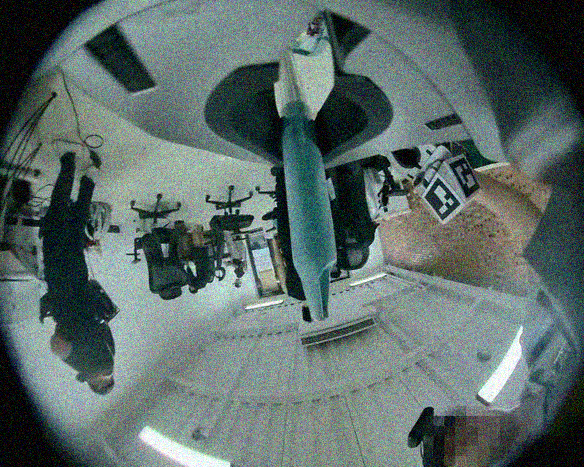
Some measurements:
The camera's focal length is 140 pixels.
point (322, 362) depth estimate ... 1.71 metres
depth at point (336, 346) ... 2.01 metres
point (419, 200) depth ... 2.39 metres
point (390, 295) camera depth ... 2.71 metres
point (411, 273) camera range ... 2.97 metres
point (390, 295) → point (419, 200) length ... 2.28 metres
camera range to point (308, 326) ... 2.37 metres
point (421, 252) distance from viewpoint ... 2.66 metres
